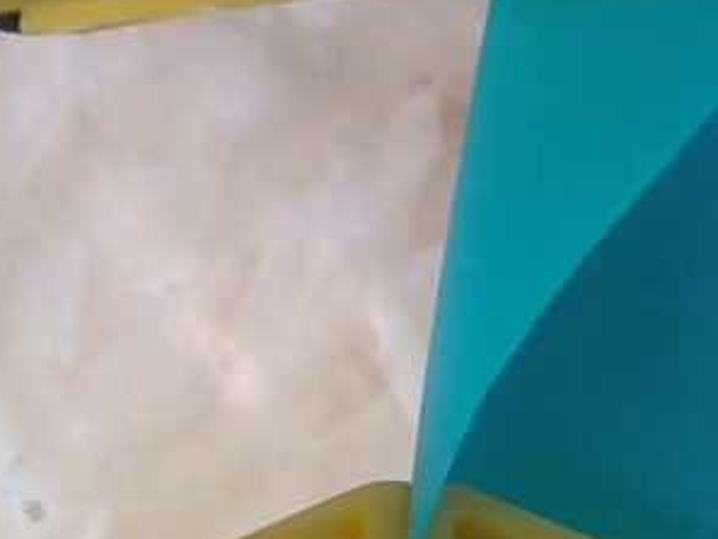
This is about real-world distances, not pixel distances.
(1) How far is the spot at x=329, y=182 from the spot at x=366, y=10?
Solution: 2.8 cm
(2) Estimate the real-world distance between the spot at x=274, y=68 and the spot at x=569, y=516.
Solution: 8.8 cm
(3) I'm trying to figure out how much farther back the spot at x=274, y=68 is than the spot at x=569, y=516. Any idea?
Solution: 4.9 cm
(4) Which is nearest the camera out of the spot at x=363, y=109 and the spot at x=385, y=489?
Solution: the spot at x=385, y=489
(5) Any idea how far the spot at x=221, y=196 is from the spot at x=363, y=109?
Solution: 3.1 cm
